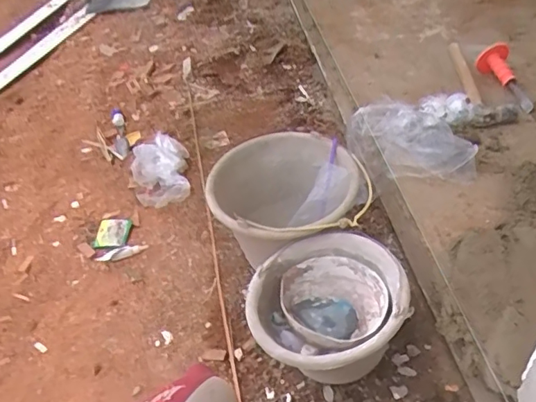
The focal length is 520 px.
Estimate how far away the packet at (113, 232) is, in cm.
121.2
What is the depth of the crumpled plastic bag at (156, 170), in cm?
128.1
